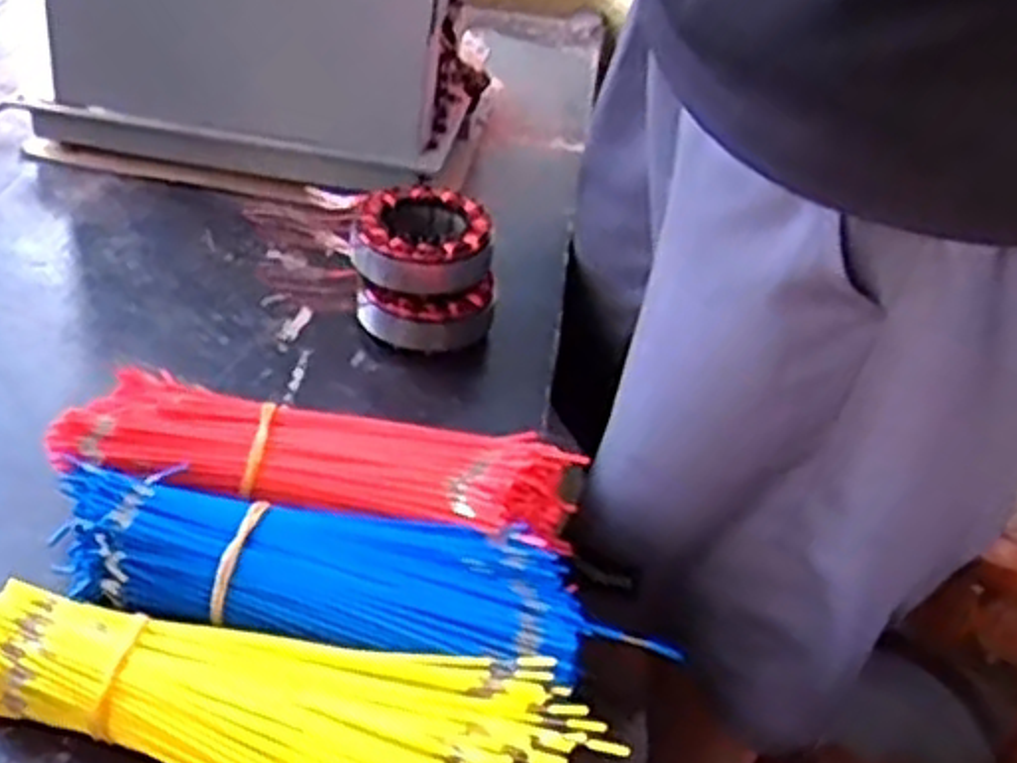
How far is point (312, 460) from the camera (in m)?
0.572
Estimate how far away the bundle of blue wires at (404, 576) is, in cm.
53.0
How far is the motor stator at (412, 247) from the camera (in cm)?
70.8
